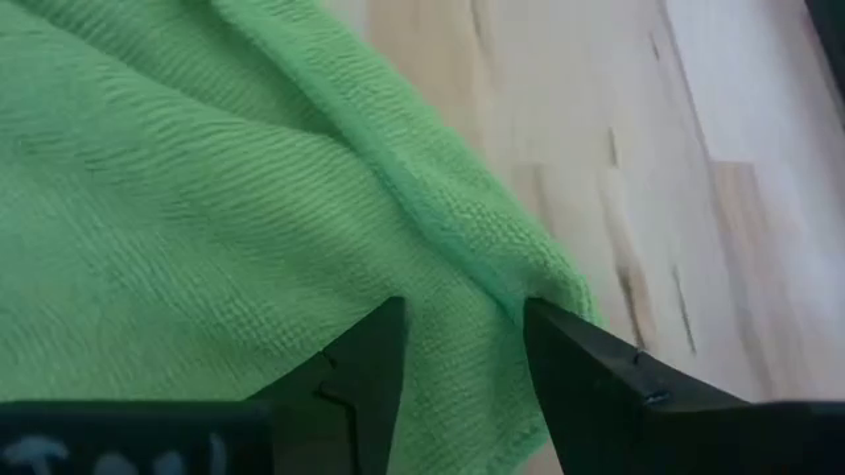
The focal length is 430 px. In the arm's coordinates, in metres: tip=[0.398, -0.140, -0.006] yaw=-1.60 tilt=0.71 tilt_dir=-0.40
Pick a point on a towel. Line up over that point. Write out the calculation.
Towel: at (475, 251)
Where the gripper would land: (461, 314)
Error right in the picture ≈ 0.002 m
Error up in the picture ≈ 0.015 m
Picture right, in the arm's axes = (cos(yaw), sin(yaw)) = (cos(-1.60), sin(-1.60)) = (-0.029, -1.000)
Picture up, in the arm's axes = (-sin(yaw), cos(yaw)) = (1.000, -0.029)
Move = error right × picture right + error up × picture up = 0.002 × (-0.029, -1.000) + 0.015 × (1.000, -0.029) = (0.015, -0.002) m
Target = tip + move = (0.398, -0.140) + (0.015, -0.002) = (0.413, -0.142) m
Distance to move = √(0.015² + (-0.002)²) = 0.015 m
Lined up already (within 0.02 m)? 0.015 < 0.02, so yes
